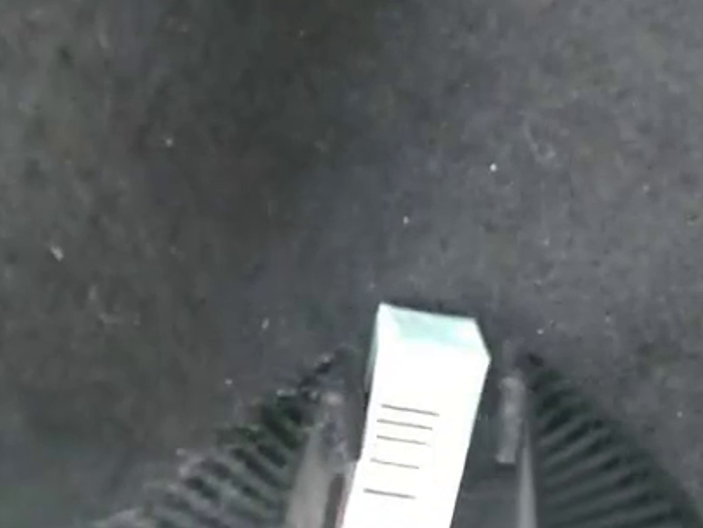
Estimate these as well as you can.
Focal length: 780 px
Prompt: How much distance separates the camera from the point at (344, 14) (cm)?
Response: 13.0 centimetres, roughly.

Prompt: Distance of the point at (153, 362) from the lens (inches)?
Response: Roughly 5.9 inches.

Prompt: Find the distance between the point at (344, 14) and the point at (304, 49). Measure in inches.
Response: ~0.3 inches

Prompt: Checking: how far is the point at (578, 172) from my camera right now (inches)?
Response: Its depth is about 5.2 inches.

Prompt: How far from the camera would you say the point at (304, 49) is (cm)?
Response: Maybe 13.2 centimetres.

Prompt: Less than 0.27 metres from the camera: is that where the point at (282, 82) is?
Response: Yes

